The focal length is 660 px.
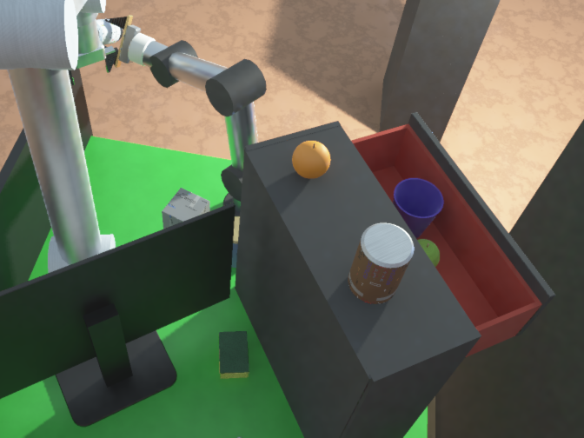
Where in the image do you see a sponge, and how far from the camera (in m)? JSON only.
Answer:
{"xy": [233, 355], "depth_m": 1.371}

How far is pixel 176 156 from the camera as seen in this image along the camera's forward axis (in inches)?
67.39

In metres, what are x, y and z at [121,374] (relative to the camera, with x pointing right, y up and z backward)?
(-0.343, -0.313, -1.316)

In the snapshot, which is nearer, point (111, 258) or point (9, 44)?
point (9, 44)

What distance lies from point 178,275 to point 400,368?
461 mm

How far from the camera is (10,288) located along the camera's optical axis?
0.97 meters

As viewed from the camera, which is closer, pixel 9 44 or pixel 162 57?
pixel 9 44

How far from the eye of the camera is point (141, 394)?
4.347ft

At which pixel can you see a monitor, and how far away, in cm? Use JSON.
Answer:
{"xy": [76, 302], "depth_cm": 108.4}

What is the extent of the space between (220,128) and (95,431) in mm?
1842

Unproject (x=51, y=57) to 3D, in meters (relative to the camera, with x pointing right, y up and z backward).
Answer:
(-0.323, 0.217, -0.880)

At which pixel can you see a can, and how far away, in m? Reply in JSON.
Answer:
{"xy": [380, 262], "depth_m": 0.881}

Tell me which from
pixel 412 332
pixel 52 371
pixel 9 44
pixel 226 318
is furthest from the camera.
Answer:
pixel 226 318

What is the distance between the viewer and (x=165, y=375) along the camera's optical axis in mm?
1354

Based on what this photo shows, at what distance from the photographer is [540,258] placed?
1.58 metres

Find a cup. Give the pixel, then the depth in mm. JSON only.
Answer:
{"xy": [417, 203], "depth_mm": 1241}

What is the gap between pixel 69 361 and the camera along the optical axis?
122.1 cm

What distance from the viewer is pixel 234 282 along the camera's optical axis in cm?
151.2

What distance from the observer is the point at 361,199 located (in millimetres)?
1082

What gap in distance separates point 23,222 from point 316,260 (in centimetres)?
71.2

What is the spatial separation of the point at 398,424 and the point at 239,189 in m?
0.61
